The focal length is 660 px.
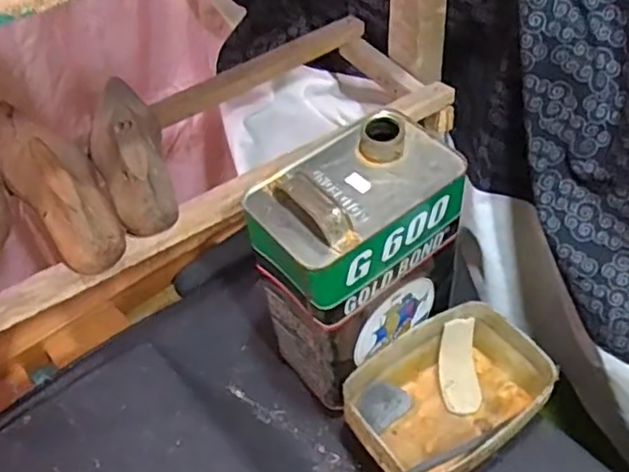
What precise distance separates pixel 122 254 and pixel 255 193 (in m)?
0.14

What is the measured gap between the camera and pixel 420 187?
20.50 inches

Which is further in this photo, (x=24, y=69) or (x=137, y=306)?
(x=24, y=69)

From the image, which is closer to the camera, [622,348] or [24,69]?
[622,348]

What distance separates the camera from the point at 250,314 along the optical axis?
765 mm

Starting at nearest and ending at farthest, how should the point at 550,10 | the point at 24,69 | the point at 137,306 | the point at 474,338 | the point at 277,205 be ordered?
the point at 277,205, the point at 550,10, the point at 474,338, the point at 137,306, the point at 24,69

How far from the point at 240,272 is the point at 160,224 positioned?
8.27 inches

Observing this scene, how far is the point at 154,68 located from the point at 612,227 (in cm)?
74.4

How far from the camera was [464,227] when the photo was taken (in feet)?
2.91

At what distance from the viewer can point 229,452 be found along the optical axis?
0.64 m

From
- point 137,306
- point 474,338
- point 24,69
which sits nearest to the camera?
point 474,338

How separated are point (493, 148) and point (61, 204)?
0.49 m

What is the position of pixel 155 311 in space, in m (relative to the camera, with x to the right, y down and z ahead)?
(-0.186, 0.088, 0.776)

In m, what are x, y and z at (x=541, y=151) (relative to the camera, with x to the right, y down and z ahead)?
(0.237, -0.088, 0.693)

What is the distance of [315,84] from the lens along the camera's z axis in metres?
0.98

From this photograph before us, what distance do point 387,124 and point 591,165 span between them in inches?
10.01

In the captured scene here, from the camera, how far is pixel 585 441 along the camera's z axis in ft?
3.21

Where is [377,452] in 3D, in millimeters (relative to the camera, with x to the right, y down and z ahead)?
(55, 190, 578)

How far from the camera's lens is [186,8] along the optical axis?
1.09 m

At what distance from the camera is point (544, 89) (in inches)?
25.77

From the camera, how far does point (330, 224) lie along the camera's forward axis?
494 millimetres

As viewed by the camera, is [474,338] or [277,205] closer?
[277,205]

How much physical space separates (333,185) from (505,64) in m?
0.31
